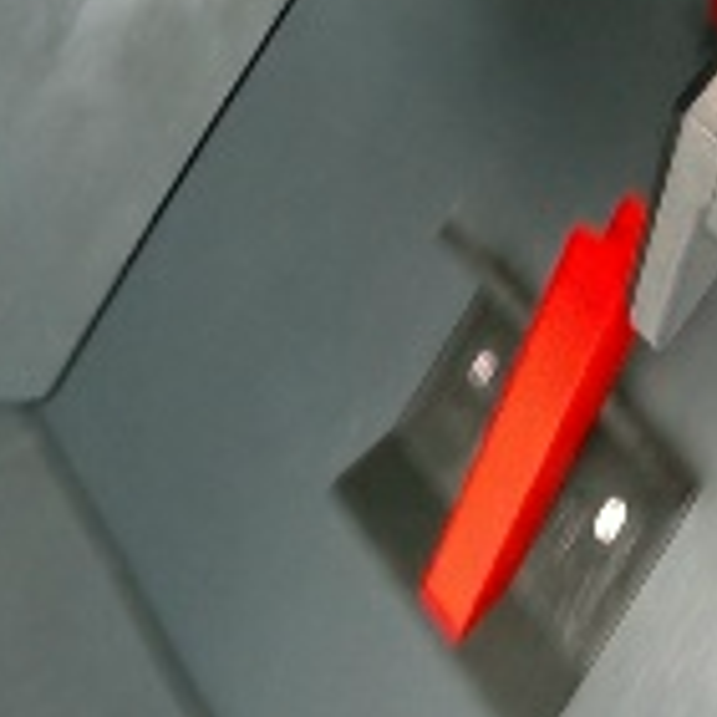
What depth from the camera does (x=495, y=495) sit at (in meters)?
0.294

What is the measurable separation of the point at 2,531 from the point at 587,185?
13.17 inches

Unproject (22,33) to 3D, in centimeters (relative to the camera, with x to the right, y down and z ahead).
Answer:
(-17.5, -12.8, 42.0)

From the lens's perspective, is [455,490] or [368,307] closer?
[455,490]

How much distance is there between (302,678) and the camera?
40.4 cm

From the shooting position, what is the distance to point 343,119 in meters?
0.420

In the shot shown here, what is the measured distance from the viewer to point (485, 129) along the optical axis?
0.385m

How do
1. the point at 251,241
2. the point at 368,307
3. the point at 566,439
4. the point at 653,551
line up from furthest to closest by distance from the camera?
the point at 251,241 → the point at 368,307 → the point at 653,551 → the point at 566,439

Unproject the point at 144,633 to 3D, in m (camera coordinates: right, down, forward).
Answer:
(-0.109, 0.105, 0.437)

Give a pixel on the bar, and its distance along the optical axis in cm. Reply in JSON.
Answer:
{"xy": [546, 409], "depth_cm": 26.5}

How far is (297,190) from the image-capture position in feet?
1.403

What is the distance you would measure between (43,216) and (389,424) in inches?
8.36

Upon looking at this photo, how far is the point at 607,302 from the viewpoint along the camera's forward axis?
237 mm

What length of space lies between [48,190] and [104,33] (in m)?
0.072

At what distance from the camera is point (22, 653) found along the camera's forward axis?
42.3 cm

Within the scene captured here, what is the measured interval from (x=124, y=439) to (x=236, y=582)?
0.094 m

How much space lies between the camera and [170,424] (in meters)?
0.451

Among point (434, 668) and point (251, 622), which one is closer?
point (434, 668)
